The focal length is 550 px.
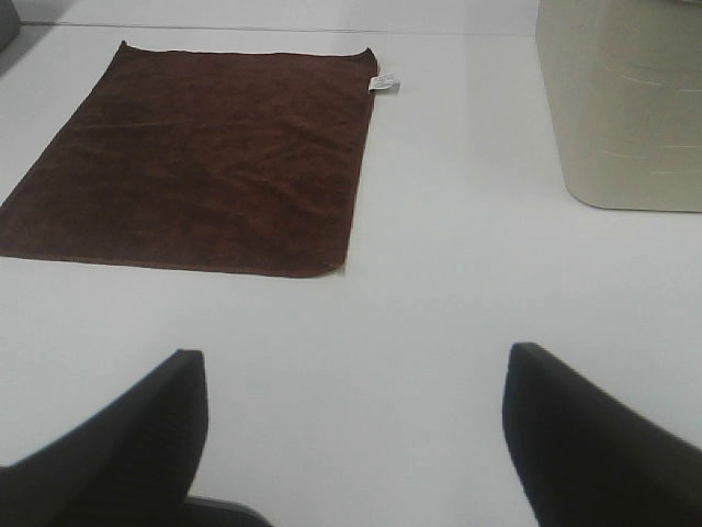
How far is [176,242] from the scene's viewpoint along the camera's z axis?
0.490 m

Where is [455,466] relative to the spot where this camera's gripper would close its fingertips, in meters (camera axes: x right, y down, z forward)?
(0.066, 0.110, 0.232)

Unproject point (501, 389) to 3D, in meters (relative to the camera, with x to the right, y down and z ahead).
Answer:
(0.105, 0.101, 0.384)

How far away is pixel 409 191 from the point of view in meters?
0.521

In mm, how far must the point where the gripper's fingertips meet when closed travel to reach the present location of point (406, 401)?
276

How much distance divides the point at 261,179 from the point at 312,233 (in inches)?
3.43

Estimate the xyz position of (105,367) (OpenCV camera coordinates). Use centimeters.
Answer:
(-18.4, 9.2, 41.5)

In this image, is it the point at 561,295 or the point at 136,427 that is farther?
the point at 561,295

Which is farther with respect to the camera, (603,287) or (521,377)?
(603,287)

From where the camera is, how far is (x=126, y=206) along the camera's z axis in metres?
0.521

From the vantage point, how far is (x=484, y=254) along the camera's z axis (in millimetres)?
466

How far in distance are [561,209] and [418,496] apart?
28.4cm

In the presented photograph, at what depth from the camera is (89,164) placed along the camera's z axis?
56.3cm

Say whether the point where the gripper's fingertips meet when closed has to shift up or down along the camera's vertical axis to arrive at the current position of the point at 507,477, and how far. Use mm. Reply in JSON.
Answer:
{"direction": "down", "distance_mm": 114}

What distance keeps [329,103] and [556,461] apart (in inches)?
21.98

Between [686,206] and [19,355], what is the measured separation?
555 millimetres

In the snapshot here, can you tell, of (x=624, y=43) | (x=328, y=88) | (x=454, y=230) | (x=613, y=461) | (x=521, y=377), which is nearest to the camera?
(x=613, y=461)

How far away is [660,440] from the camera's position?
0.263 ft

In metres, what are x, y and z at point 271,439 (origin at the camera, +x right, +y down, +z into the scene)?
(-0.054, 0.131, 0.371)

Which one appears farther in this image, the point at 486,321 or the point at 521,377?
the point at 486,321

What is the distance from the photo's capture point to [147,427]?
0.089m

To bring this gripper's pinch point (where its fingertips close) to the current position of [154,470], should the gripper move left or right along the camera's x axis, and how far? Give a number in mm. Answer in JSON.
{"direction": "left", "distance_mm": 33}

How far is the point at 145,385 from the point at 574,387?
2.97 inches

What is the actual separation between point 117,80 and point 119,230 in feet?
0.840

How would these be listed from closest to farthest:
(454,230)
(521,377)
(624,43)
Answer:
(521,377) < (624,43) < (454,230)

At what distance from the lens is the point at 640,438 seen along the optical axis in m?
0.081

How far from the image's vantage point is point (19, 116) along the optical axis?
633 mm
